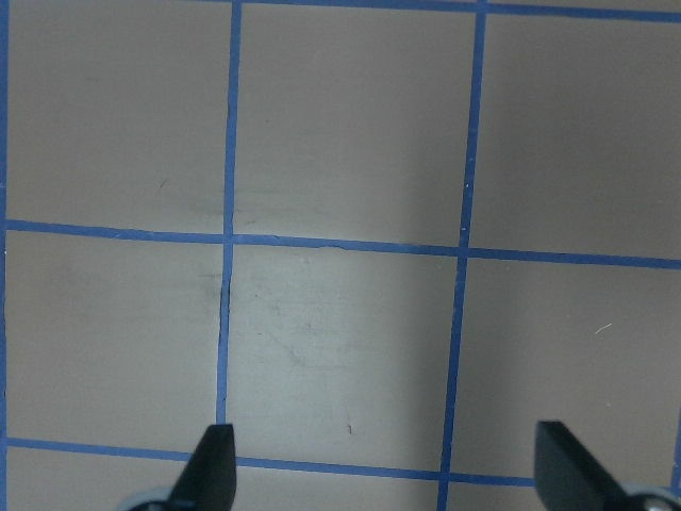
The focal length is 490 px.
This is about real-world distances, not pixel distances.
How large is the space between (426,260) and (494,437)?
0.199 m

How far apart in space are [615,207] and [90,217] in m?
0.532

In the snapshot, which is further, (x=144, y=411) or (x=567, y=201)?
(x=144, y=411)

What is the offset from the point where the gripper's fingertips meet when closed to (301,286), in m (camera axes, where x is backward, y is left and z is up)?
(-0.347, 0.057, 0.025)

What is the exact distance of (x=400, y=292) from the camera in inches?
19.86

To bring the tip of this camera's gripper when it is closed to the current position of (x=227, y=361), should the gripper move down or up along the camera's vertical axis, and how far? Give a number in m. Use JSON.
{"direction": "down", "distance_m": 0.054}

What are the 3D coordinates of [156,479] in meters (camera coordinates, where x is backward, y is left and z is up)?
(-0.531, 0.203, -0.243)

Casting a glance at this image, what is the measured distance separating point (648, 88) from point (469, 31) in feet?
0.601

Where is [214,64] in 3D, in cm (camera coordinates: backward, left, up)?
(-49.1, 13.0, 19.0)

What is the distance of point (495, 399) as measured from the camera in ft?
1.674

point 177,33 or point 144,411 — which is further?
point 144,411

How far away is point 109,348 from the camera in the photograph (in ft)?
1.706

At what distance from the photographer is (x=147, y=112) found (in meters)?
0.497

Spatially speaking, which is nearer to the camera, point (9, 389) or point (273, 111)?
point (273, 111)

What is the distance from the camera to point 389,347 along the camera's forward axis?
51.0 cm

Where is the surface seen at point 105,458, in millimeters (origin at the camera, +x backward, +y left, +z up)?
(-531, 259, -220)

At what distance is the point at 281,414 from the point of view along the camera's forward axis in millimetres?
520

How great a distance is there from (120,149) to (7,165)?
121mm

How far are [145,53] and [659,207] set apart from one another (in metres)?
0.535

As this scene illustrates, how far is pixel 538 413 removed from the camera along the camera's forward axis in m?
0.510

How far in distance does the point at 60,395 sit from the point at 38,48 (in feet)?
1.185

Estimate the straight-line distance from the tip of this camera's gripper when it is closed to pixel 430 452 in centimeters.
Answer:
39.5

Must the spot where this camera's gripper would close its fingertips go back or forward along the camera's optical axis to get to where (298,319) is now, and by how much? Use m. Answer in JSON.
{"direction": "forward", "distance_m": 0.350}

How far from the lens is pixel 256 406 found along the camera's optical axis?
520mm

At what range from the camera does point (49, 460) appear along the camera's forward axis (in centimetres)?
53.3
